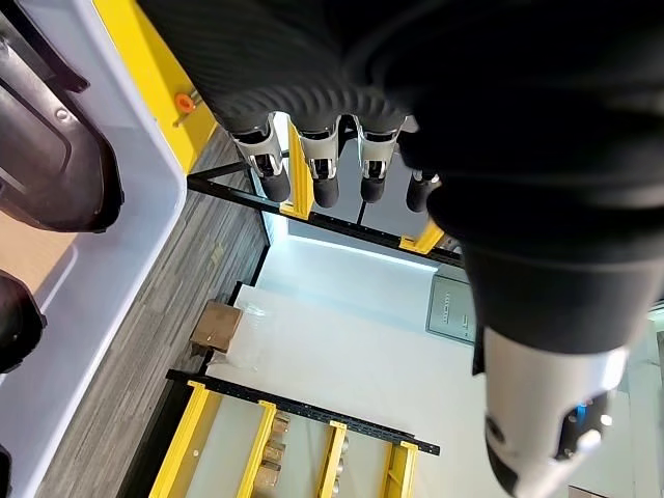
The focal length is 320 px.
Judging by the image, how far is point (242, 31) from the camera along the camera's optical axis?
6.7cm

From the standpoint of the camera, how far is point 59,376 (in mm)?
341

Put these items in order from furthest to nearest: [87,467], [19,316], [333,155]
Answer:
[87,467] > [19,316] > [333,155]

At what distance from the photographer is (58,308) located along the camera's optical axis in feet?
1.188

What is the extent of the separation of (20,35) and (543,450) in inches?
16.65

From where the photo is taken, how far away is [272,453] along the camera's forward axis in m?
1.618

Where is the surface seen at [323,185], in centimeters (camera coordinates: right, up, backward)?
(-0.9, 4.5, -17.9)

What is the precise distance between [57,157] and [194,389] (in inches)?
59.25

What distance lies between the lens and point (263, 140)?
131mm

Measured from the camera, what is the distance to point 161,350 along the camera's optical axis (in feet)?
4.876

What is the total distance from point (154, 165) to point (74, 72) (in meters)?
0.115

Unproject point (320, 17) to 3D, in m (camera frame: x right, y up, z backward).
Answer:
(-0.004, 0.046, -0.060)

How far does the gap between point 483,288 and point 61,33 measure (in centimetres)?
37.9

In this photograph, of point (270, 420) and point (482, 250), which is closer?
point (482, 250)

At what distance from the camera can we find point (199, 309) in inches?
70.48

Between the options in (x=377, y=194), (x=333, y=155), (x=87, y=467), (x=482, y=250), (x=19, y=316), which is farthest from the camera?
(x=87, y=467)

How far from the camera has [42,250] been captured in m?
0.336

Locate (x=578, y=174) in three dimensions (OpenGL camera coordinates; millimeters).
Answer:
(34, 13, -47)

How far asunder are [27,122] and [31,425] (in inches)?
11.39

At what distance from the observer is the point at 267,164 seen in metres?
0.151

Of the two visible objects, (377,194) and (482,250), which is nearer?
(482,250)

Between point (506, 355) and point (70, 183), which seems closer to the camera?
point (506, 355)
